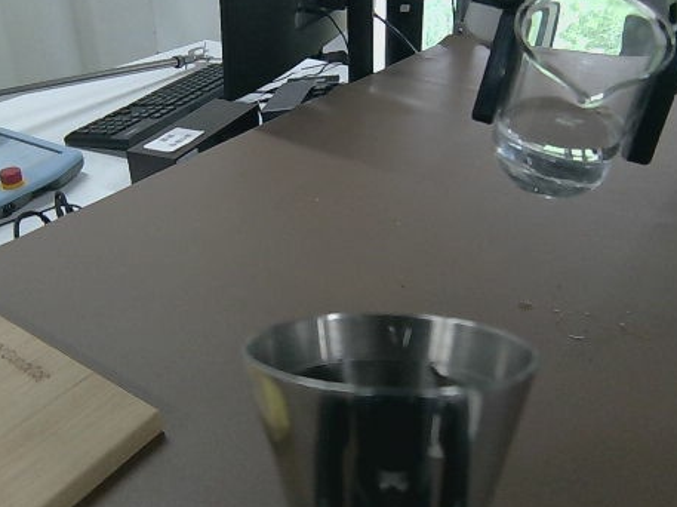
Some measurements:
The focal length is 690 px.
- Camera-wise, the surface at (x=372, y=411) or the surface at (x=529, y=301), which is closer? Tell me briefly.
- The surface at (x=372, y=411) is nearer.
- I'm wondering how far the surface at (x=15, y=103) is from the surface at (x=209, y=126). Tell me briefly.
- Straight line: 20.0 inches.
- Who is nearer to the camera, the surface at (x=209, y=126) or the surface at (x=221, y=197)? Tell me briefly.
- The surface at (x=221, y=197) is closest.
- Kindly provide the distance between the surface at (x=372, y=411) and the surface at (x=37, y=140). Tell me briefly.
- It comes to 42.5 inches.
